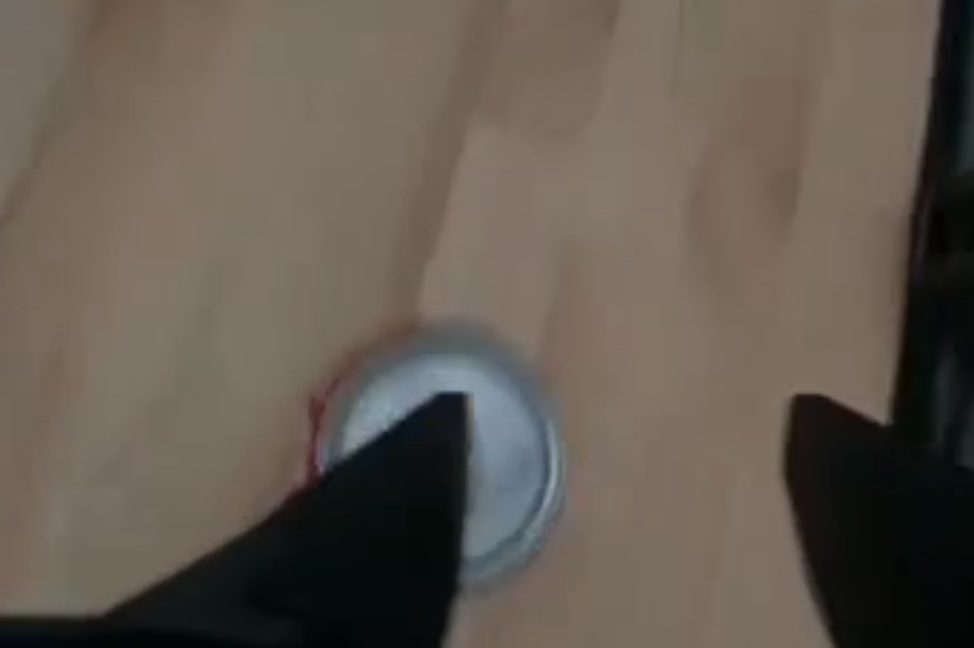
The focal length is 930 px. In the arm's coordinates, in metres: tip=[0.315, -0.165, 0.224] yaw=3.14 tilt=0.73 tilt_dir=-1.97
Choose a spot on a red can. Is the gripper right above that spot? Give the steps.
Red can: pixel (506, 455)
Where the gripper would land: (363, 532)
Offset right in the picture ≈ 0.013 m
Offset up in the picture ≈ 0.011 m
Picture right, in the arm's axes = (cos(yaw), sin(yaw)) = (cos(3.14), sin(3.14)) = (-1.000, 0.002)
Picture up, in the arm's axes = (-sin(yaw), cos(yaw)) = (-0.002, -1.000)
Move = offset right × picture right + offset up × picture up = 0.013 × (-1.000, 0.002) + 0.011 × (-0.002, -1.000) = (-0.013, -0.011) m
Target = tip + move = (0.315, -0.165) + (-0.013, -0.011) = (0.302, -0.176) m
Length of the move = √((-0.013)² + (-0.011)²) = 0.017 m
Lined up (within 0.02 m)? 0.017 < 0.02, so yes
